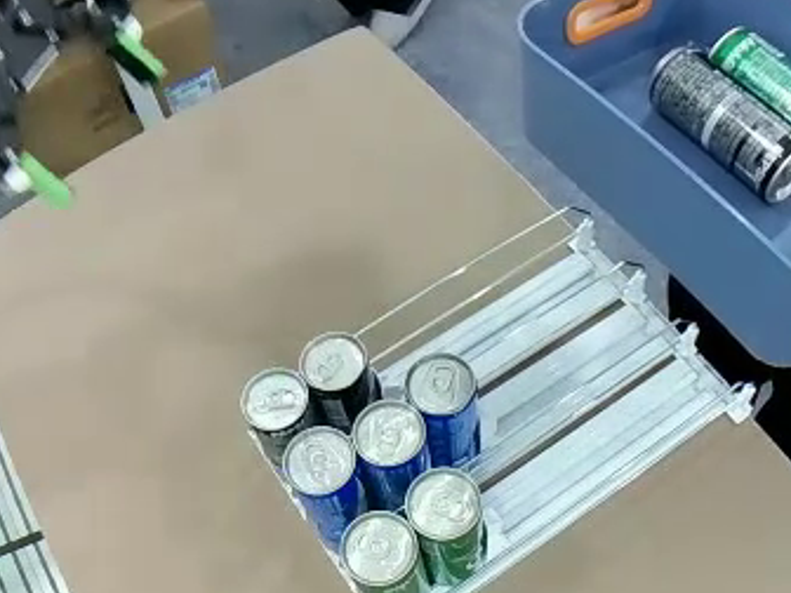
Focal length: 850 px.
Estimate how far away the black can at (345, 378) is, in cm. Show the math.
True size: about 5.0 cm
Edge pixels: (310, 394), (371, 368)
Apparent size = sqrt((371 - 310)^2 + (394 - 368)^2) = 66 px
Depth = focal length * true size / apparent size = 850 * 5.0 / 66 = 64.4 cm
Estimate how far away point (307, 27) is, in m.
2.24
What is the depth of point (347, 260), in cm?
82.7
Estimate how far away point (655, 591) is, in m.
0.68
